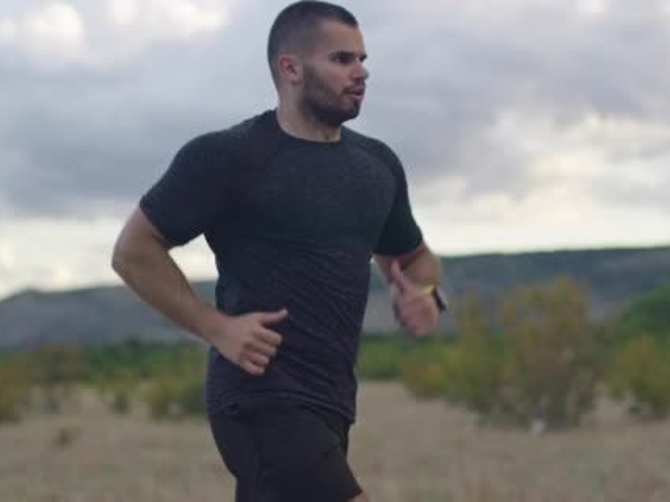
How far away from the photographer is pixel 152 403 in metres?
22.7

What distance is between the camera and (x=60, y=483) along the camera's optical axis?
11484 millimetres

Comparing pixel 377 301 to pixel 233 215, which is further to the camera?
pixel 377 301

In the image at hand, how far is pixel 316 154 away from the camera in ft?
12.1

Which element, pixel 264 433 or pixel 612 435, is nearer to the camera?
pixel 264 433

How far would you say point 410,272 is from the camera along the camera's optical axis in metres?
4.21

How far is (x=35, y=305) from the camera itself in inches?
3095

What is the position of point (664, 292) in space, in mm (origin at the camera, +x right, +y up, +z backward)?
(11707, -1477, -55803)

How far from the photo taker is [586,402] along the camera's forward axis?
17.9 m

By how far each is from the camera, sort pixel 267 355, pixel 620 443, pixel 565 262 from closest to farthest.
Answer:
pixel 267 355
pixel 620 443
pixel 565 262

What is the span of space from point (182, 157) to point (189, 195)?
4.1 inches

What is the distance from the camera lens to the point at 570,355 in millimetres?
17835

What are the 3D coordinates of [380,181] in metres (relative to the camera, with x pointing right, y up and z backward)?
(0.11, 0.17, -3.86)

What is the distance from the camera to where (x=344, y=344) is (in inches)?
145

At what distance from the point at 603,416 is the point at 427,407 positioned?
17.6 ft

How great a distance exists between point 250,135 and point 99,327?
74852 millimetres

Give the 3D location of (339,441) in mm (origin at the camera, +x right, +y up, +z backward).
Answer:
(11, -441, -3633)

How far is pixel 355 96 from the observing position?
12.0 feet

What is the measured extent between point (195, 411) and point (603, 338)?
714 centimetres

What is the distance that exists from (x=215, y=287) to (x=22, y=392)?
69.3 feet

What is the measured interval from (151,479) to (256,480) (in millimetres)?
8071

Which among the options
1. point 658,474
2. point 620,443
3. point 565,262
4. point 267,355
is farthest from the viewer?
point 565,262

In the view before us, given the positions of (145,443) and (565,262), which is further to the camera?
(565,262)
